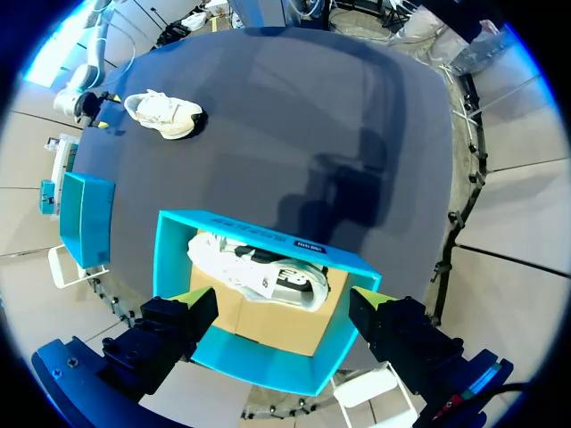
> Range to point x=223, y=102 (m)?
Point x=223, y=102 sits about 0.401m away.
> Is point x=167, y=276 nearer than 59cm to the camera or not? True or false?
True.
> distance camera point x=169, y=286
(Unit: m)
Roughly 0.327m.
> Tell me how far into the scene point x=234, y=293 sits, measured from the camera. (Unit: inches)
Around 16.0in.
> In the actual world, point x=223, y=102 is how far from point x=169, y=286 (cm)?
That's roughly 45.8cm.
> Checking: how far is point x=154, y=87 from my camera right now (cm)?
Roughly 43.0cm from the viewpoint.
